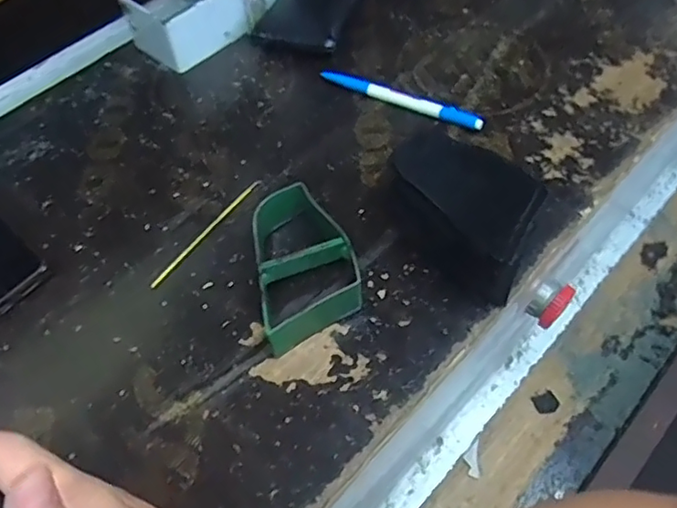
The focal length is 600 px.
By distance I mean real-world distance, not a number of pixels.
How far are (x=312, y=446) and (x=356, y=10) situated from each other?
0.394 metres

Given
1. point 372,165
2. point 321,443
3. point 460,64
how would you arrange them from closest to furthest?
point 321,443 < point 372,165 < point 460,64

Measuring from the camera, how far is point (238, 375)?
345 millimetres

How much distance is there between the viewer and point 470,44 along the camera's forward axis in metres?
0.514

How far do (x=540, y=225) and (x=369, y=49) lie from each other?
0.762 feet

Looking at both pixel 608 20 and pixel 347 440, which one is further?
pixel 608 20

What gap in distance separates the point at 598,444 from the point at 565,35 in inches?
15.49

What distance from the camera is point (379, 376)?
33.8 cm

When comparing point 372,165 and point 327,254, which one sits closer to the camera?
point 327,254

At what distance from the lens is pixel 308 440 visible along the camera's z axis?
320 millimetres

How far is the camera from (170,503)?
1.004ft

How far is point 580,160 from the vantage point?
424mm

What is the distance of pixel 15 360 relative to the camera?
360 millimetres

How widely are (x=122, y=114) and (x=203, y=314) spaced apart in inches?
8.19

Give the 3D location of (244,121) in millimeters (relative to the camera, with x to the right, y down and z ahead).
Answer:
(-75, -106, 477)

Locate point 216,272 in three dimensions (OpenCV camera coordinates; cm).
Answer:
(-8.0, 1.2, 38.8)

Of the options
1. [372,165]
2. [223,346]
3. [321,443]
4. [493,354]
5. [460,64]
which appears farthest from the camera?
[493,354]

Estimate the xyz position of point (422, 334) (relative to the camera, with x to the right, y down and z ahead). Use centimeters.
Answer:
(5.0, 4.8, 35.3)

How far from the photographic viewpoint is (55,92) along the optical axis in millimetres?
506

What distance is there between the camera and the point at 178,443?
12.75 inches

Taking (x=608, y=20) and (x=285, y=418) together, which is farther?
(x=608, y=20)

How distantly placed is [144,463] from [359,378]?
0.124 m

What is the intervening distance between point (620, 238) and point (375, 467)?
362mm
